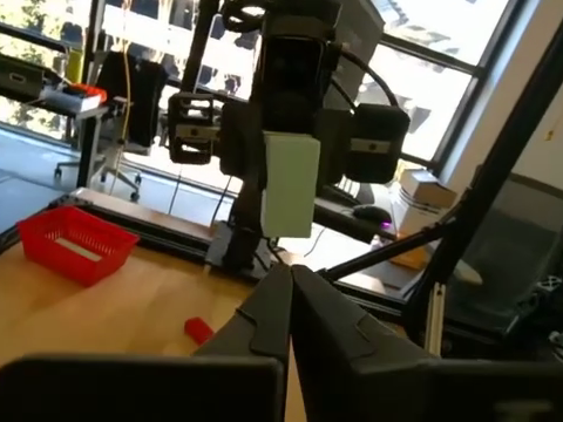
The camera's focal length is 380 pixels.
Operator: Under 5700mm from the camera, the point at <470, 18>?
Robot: yes
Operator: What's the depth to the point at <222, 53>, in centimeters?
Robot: 313.0cm
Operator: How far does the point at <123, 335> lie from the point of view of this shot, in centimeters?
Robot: 50.0cm
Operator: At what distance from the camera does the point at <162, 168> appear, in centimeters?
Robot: 339.9cm
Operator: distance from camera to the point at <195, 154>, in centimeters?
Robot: 31.0cm
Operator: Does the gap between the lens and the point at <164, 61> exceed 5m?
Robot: no
